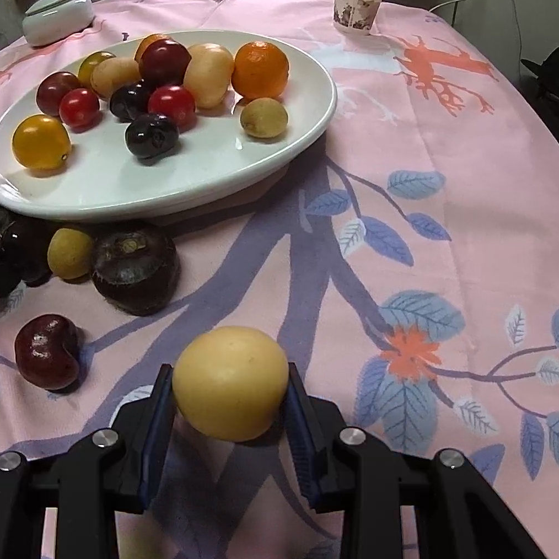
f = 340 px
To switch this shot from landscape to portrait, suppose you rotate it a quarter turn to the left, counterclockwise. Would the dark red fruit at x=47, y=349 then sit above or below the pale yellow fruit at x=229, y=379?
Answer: below
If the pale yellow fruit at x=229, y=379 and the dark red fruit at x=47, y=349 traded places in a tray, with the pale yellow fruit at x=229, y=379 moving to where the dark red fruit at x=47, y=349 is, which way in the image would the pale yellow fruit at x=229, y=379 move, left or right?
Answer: left
